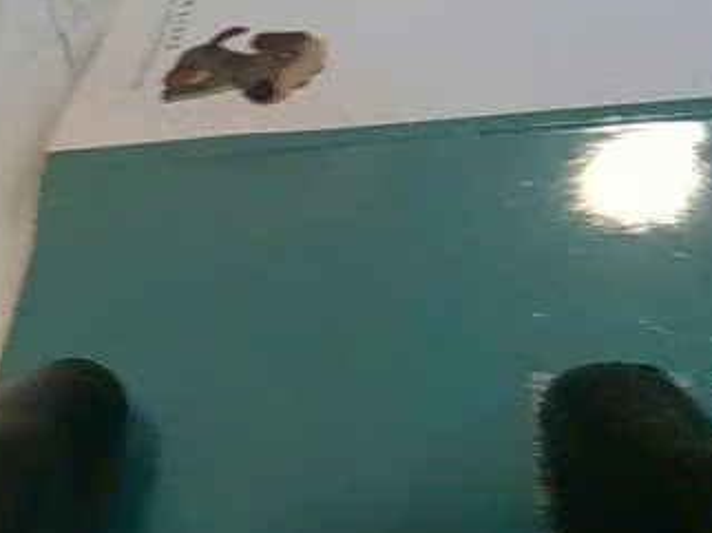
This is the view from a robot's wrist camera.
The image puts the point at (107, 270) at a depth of 125 millimetres.
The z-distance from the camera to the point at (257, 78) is 141 millimetres.
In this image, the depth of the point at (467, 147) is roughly 129 millimetres.
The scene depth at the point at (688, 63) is 131 millimetres.
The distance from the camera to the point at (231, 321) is 119 millimetres.
